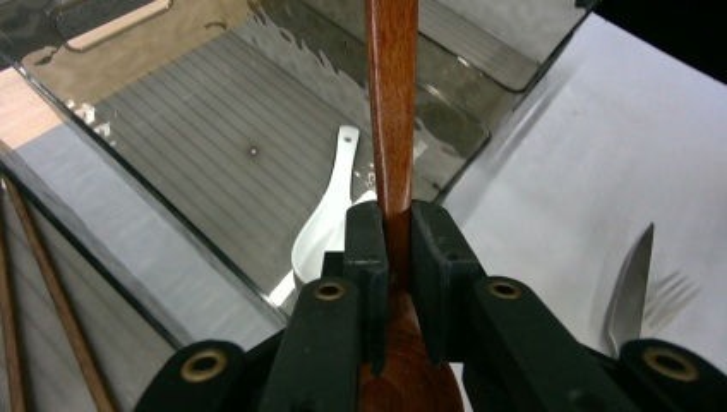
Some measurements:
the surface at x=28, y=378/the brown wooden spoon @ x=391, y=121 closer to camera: The brown wooden spoon @ x=391, y=121.
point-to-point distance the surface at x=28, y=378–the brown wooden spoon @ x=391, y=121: 0.23 meters.
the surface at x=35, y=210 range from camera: 0.23 meters.
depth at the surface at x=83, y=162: 0.25 meters.
